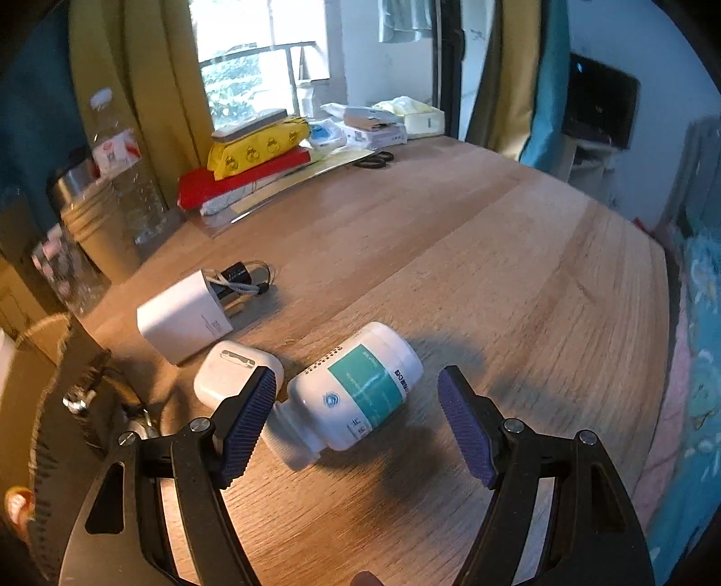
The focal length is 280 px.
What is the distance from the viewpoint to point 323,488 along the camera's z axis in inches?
4.49

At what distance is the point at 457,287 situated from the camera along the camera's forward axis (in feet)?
0.638

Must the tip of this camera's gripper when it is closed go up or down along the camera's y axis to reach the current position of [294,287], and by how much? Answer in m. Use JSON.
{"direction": "up", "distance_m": 0.042}

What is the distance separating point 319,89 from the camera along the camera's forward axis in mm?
1678

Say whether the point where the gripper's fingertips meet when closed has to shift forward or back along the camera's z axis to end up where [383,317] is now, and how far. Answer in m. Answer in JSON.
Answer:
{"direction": "forward", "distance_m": 0.055}

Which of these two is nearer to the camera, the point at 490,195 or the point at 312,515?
the point at 312,515

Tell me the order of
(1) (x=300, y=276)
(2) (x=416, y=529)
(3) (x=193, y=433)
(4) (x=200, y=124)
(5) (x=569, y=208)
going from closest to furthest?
(3) (x=193, y=433)
(2) (x=416, y=529)
(1) (x=300, y=276)
(5) (x=569, y=208)
(4) (x=200, y=124)

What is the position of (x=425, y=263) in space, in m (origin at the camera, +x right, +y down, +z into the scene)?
(0.054, -0.025, 0.214)

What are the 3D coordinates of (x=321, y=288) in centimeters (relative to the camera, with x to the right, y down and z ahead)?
(-2.6, -0.5, 20.7)

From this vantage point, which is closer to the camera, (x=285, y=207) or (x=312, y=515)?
(x=312, y=515)

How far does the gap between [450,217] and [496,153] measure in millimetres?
240

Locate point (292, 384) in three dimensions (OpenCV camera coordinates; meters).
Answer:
(-0.028, 0.039, 0.114)

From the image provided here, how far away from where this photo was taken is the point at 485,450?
0.066 meters

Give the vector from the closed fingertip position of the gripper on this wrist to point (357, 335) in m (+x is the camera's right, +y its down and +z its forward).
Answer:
(-0.001, -0.017, 0.001)

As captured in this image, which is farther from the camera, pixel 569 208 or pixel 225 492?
pixel 569 208

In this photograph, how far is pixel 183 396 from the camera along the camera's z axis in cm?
15.2

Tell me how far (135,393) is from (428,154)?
44.6 cm

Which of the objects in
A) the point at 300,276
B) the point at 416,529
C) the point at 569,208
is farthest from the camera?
the point at 569,208

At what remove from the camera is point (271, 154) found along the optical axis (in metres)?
0.310

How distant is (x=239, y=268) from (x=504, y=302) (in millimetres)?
201

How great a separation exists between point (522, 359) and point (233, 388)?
0.172m

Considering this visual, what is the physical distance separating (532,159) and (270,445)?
955mm

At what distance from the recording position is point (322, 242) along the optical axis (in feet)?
0.800

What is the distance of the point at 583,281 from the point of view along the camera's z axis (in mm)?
184

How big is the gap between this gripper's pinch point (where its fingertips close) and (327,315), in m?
0.067

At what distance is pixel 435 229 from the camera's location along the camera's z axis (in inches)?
9.58
